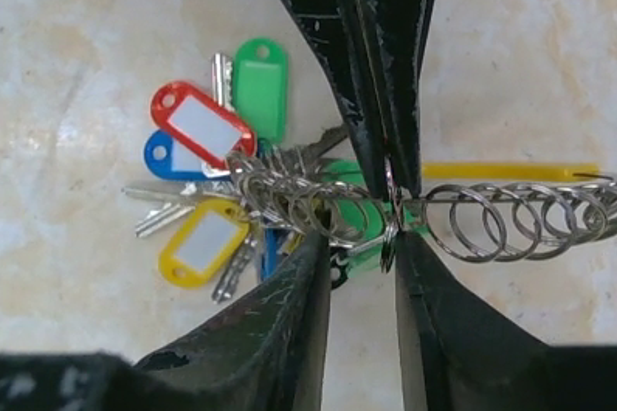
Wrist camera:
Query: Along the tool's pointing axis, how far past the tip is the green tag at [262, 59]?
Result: Around 117 mm forward.
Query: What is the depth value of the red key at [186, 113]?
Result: Maybe 249 mm.
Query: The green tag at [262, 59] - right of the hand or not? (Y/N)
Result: N
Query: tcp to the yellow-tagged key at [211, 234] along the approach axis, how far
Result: 59 mm forward.
